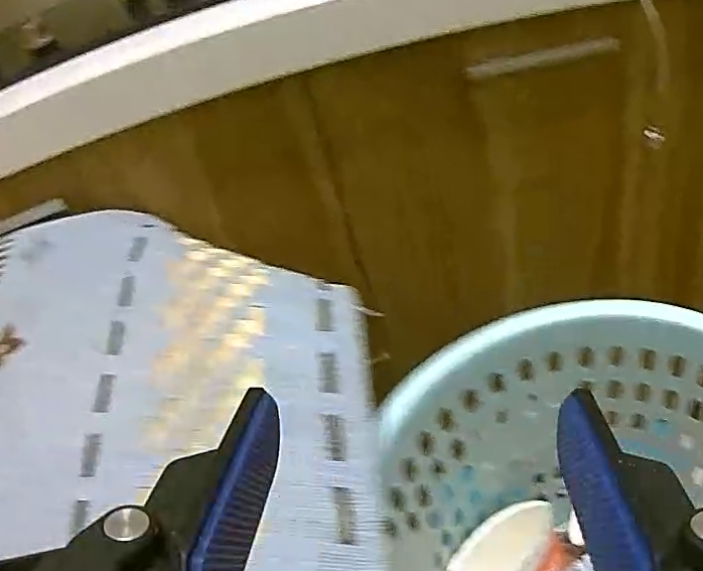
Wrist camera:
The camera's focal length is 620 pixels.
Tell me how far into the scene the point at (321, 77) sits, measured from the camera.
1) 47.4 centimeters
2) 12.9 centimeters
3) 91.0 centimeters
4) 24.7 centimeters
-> 1
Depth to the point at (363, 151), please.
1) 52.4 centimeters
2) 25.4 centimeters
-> 1
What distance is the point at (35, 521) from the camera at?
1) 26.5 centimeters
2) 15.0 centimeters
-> 1
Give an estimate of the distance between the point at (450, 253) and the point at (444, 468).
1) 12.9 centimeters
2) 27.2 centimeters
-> 2
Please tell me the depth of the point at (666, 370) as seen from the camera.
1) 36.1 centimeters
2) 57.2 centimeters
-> 1
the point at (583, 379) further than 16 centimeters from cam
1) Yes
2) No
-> 1
